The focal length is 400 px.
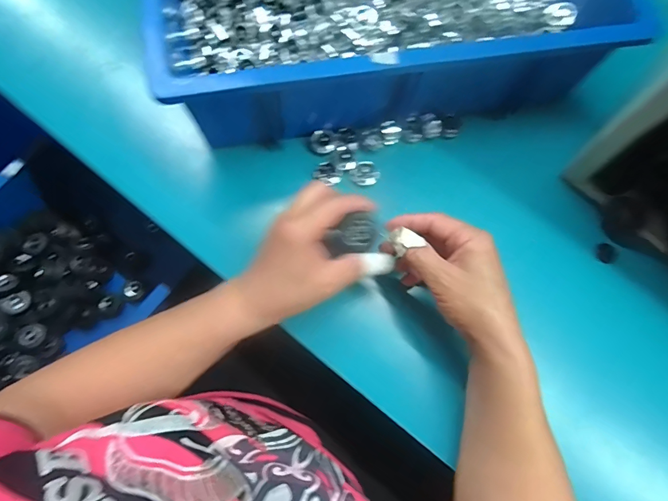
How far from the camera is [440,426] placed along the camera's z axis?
356mm

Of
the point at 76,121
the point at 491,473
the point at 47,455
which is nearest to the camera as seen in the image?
the point at 47,455

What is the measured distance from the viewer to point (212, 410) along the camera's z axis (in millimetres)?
305

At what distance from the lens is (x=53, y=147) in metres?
0.575

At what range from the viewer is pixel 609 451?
0.368m

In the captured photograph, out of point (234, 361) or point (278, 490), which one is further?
point (234, 361)

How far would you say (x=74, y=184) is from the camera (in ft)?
1.981

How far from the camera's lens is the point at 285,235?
315 millimetres

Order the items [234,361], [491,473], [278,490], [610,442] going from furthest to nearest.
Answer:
[234,361] → [610,442] → [491,473] → [278,490]

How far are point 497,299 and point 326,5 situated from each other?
33.7 cm

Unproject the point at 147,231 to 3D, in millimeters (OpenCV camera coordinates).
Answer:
(-297, -30, 627)

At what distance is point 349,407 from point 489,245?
13.46 inches

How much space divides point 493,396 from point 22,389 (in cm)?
35.8

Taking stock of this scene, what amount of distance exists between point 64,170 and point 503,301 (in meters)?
0.631

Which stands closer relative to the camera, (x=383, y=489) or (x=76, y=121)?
(x=76, y=121)

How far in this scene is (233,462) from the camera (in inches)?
10.42

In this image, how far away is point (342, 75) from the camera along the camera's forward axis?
0.330 meters

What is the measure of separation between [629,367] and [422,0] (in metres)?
0.433

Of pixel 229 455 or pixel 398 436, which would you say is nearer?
pixel 229 455

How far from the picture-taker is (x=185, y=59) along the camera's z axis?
0.405 m

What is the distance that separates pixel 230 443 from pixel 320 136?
0.297m

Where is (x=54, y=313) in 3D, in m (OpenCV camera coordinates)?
(-0.415, 0.094, 0.582)

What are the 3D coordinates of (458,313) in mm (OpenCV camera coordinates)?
(96, 49, 305)
